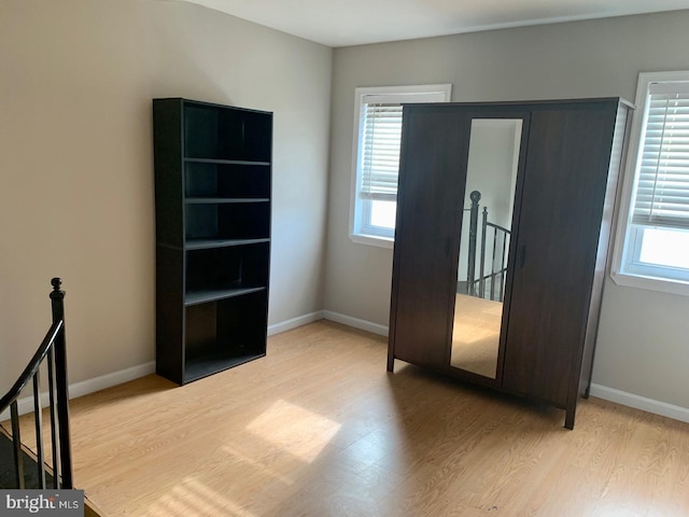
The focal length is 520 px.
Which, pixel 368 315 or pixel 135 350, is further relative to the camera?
pixel 368 315

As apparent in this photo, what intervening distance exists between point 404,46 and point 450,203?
1537mm

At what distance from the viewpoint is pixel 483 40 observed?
3688 millimetres

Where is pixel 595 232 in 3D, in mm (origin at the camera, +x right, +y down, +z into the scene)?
(1391, -146, 2869)

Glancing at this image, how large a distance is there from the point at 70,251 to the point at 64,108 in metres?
0.80

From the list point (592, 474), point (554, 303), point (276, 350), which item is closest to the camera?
point (592, 474)

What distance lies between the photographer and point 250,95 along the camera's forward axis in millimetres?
3855

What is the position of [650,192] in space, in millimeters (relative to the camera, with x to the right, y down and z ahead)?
(1892, -409, 3203)

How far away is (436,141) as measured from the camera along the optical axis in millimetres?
3320

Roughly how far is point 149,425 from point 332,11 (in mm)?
2766

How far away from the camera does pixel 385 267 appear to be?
14.6 feet

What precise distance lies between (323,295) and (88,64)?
2.74 metres

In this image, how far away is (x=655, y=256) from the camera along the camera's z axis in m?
3.28

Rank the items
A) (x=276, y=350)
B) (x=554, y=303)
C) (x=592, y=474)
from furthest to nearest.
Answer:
1. (x=276, y=350)
2. (x=554, y=303)
3. (x=592, y=474)

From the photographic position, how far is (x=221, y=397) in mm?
3217

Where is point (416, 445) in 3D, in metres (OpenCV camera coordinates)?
(0.38, 1.00, 2.78)

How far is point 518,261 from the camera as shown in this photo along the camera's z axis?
3.16 meters

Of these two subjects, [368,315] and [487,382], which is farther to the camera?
[368,315]

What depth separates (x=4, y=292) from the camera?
2736 millimetres

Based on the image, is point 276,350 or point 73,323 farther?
point 276,350

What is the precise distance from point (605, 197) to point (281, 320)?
2711mm

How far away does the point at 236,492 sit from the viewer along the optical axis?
2.32m

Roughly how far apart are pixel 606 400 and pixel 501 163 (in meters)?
1.73
